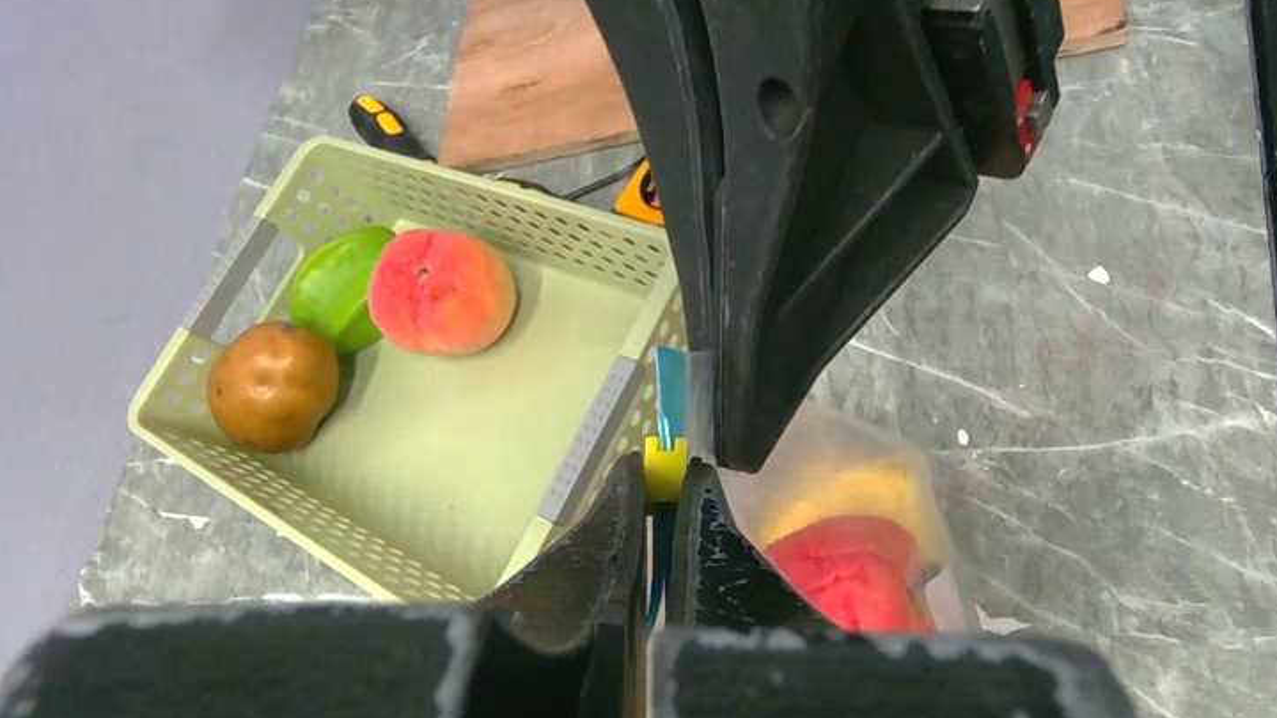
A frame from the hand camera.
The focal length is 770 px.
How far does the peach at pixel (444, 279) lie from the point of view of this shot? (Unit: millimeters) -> The camera is 422 mm from the peach at pixel (444, 279).
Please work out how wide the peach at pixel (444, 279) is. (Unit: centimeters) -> It's about 8.0 cm across.
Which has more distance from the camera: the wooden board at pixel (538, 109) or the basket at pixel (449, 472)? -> The wooden board.
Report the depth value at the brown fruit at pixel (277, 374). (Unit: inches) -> I'd say 17.4 in.
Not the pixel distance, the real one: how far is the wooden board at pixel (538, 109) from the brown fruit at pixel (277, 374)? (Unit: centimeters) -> 24.2 cm or so.
